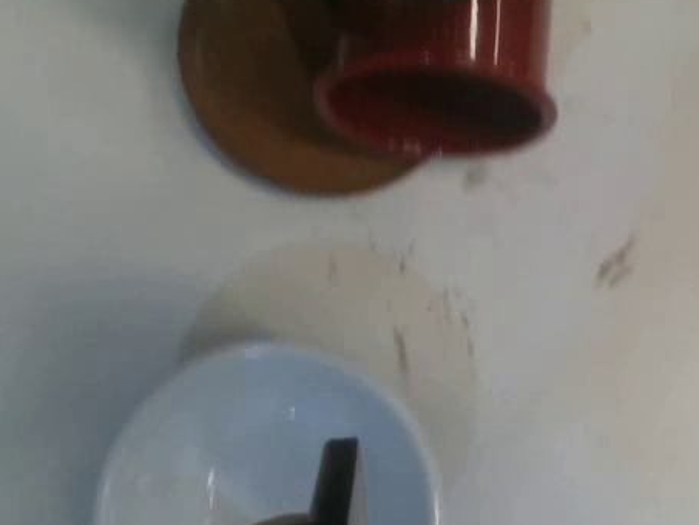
| distance camera to the surface at (317, 172) | 459 millimetres |
| measured distance the surface at (247, 139) to the surface at (158, 233) | 65 millimetres |
| range to the surface at (158, 233) | 472 millimetres |
| spatial distance the surface at (30, 405) to the surface at (261, 287) | 127 millimetres |
